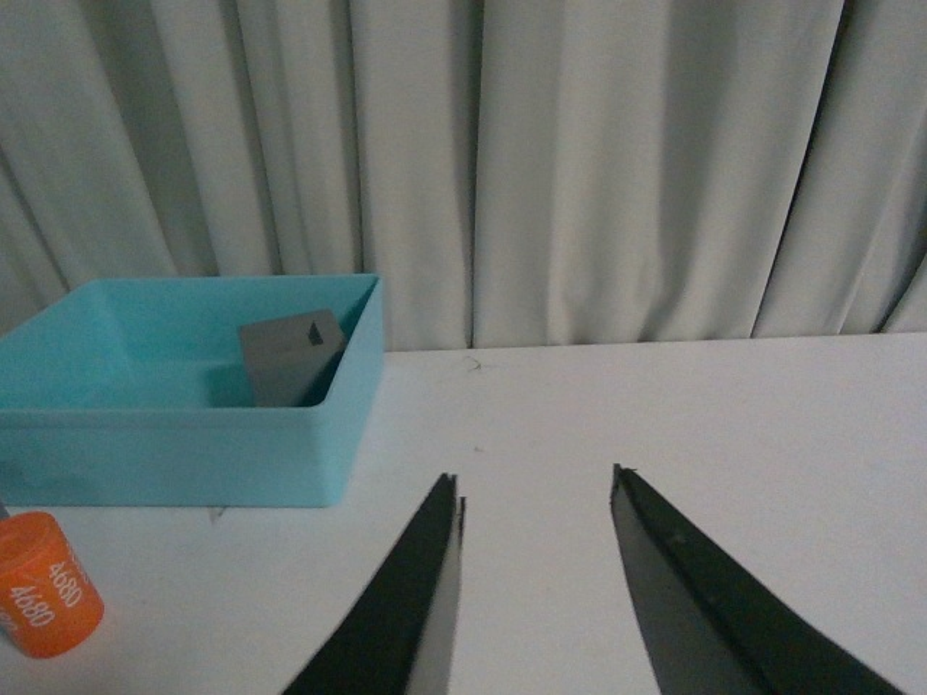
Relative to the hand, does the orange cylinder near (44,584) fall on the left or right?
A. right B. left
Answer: B
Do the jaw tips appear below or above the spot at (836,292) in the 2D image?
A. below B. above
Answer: A
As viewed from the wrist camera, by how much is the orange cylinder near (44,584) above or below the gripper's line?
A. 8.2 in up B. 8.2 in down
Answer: B
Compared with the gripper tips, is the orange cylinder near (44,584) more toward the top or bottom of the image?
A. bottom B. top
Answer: A
